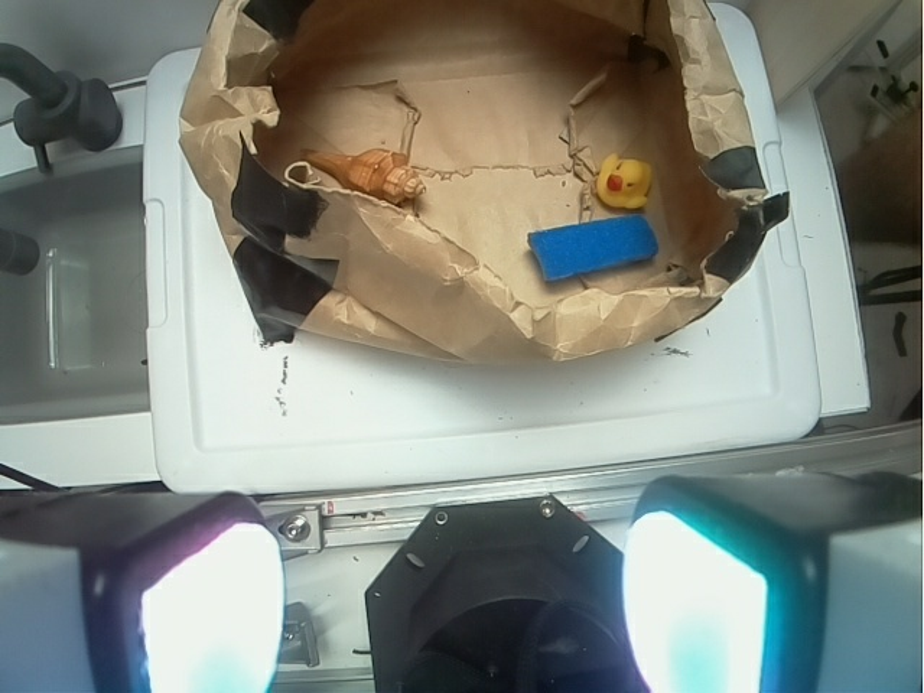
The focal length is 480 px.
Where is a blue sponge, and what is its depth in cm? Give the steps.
Position in the image: (569, 251)
Edge pixels: (537, 257), (654, 236)
Span in the image = sqrt((654 - 537)**2 + (257 - 236)**2) = 119 px
Actual span ~ 7.0 cm
Depth = focal length * actual span / span in the image = 480 * 7.0 / 119 = 28.2 cm
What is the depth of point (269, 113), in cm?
20.2
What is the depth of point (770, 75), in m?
0.30
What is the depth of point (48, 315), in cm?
32.4
